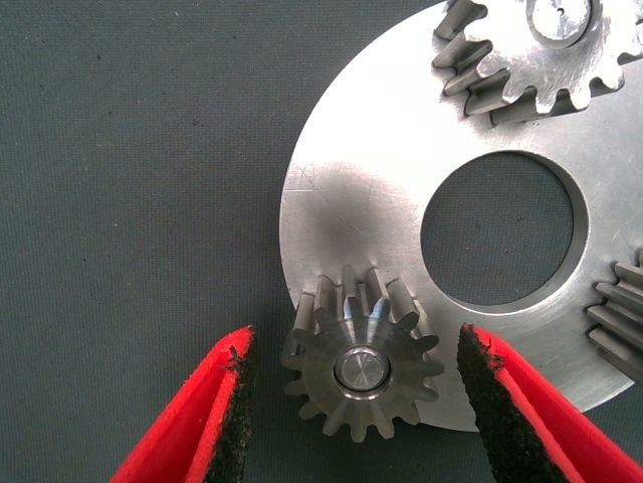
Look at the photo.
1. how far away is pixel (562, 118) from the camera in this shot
0.111 m
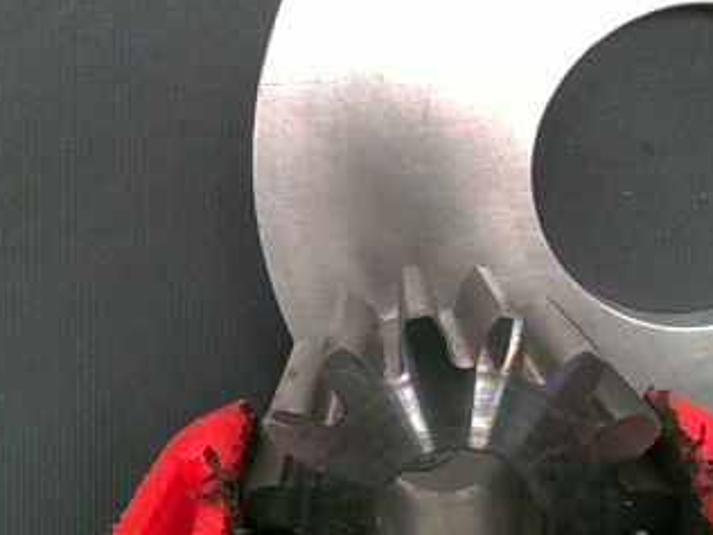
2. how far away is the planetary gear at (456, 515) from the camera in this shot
0.089 m
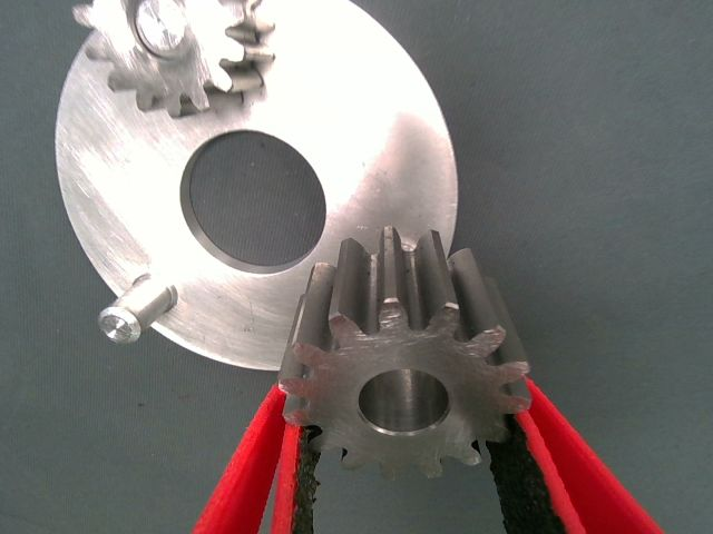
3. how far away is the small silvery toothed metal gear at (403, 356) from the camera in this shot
0.067 m
